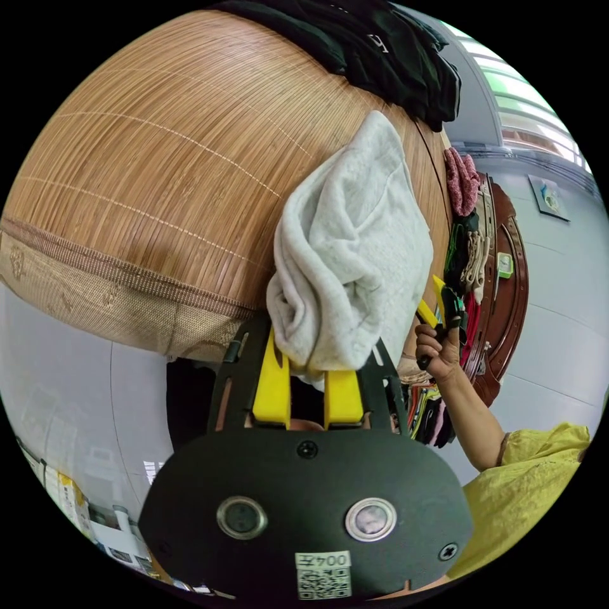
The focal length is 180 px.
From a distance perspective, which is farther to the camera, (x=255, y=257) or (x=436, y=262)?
(x=436, y=262)

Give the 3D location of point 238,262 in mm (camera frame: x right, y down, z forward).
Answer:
(-71, -50, 179)

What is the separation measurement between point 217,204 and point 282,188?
0.275ft

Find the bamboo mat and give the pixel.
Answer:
(152,171)

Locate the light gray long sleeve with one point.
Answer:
[351, 247]

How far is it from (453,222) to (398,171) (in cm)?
125.5

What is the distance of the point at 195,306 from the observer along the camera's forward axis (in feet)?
0.528

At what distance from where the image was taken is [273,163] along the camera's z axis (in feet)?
0.563

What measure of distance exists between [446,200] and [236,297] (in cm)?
132.7

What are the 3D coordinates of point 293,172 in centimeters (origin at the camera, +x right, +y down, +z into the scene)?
(-1.6, -17.7, 19.2)

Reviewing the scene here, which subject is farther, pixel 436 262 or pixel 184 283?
pixel 436 262

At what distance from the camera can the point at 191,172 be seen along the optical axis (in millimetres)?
121

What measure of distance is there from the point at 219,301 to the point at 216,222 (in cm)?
8.1

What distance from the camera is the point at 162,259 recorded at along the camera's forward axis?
0.421 ft

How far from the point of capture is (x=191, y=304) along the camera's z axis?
0.516 feet

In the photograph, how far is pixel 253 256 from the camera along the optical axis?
0.618ft

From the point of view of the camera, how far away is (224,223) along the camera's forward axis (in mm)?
159

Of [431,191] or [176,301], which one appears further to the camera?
[431,191]

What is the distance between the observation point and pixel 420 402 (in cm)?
106.7

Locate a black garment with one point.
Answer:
(380, 44)
